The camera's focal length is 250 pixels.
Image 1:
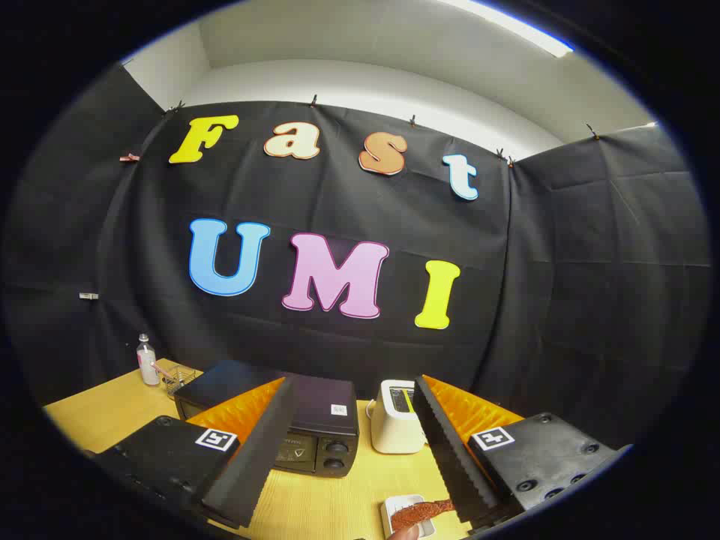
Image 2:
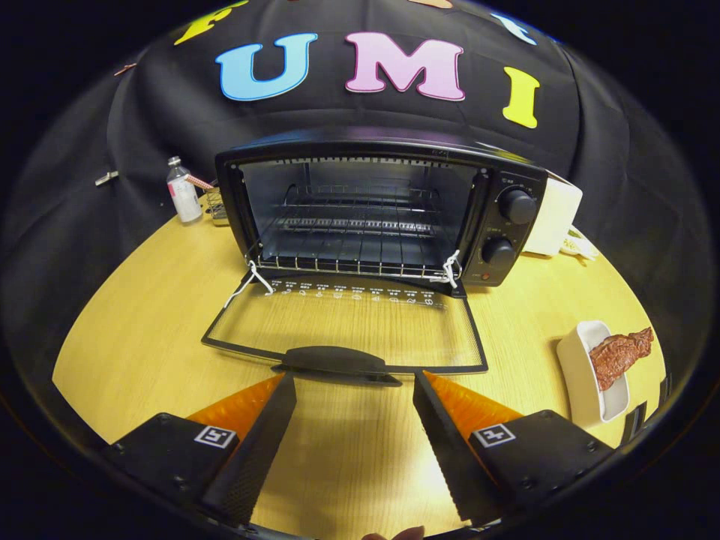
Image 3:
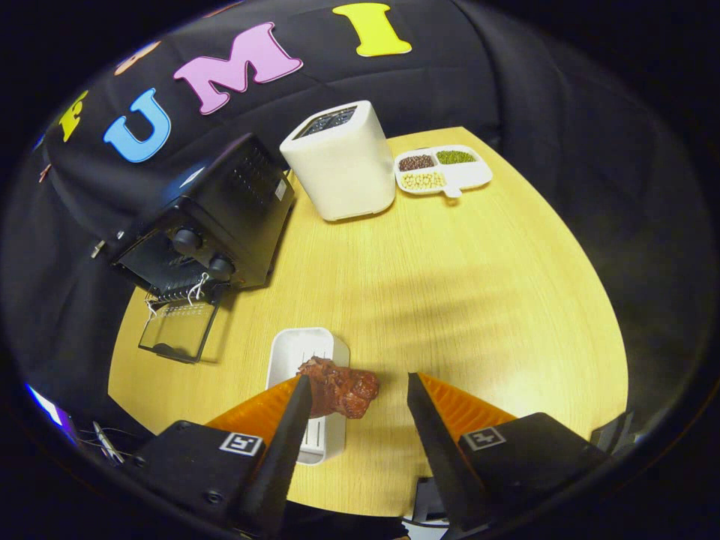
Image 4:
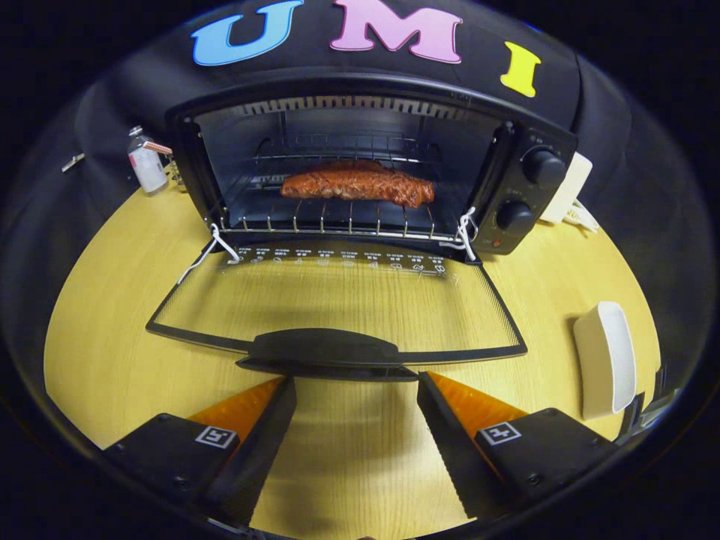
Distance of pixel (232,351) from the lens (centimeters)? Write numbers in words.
Fifteen centimetres
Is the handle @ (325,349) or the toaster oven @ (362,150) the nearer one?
The handle
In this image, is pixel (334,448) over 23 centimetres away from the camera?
No
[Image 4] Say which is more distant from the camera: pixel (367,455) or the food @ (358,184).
The food @ (358,184)
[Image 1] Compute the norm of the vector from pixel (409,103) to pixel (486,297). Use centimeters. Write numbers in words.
One hundred sixteen centimetres
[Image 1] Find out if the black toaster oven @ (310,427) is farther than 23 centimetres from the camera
Yes
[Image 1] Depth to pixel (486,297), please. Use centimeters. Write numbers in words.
Ninety-seven centimetres
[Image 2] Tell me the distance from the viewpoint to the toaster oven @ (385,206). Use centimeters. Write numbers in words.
Thirty-nine centimetres
